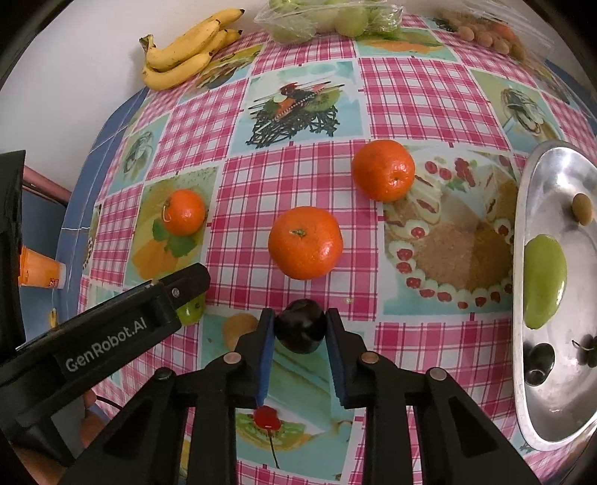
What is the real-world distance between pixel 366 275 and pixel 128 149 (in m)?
0.384

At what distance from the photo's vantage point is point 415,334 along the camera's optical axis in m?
0.110

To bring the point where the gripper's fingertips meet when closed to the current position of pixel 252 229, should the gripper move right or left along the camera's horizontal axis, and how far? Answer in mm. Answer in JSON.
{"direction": "left", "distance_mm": 32}

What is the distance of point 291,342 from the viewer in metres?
0.108

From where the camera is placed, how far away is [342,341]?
86 millimetres

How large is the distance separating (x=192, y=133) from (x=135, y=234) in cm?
12.7

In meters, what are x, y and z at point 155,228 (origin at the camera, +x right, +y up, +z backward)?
(-0.137, 0.027, -0.191)

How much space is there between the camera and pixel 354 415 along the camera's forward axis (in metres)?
0.108

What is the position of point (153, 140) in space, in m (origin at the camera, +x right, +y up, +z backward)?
(-0.194, 0.156, -0.235)

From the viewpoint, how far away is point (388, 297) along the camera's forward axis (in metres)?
0.120

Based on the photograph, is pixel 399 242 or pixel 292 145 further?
pixel 292 145

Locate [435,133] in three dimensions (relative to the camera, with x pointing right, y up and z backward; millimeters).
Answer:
(102, 90, -128)

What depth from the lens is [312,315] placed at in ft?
0.352

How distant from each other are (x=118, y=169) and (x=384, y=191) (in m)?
0.374

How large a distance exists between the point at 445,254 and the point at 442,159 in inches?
2.67

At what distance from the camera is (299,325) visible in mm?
105

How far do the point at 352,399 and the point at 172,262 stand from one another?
0.565 feet

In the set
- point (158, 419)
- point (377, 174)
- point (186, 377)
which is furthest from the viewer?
point (377, 174)

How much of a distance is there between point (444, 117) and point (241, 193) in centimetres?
17.5

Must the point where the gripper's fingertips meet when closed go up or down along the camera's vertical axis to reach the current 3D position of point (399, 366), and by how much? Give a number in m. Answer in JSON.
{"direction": "down", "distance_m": 0.026}

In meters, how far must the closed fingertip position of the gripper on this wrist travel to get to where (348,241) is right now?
0.054

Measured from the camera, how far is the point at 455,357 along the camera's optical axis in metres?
0.099

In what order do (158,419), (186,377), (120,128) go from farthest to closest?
1. (120,128)
2. (186,377)
3. (158,419)

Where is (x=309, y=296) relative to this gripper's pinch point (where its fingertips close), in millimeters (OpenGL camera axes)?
(6, 13, -5)

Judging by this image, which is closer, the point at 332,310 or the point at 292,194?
the point at 332,310

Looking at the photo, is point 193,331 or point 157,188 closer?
point 193,331

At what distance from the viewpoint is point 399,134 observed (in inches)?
5.38
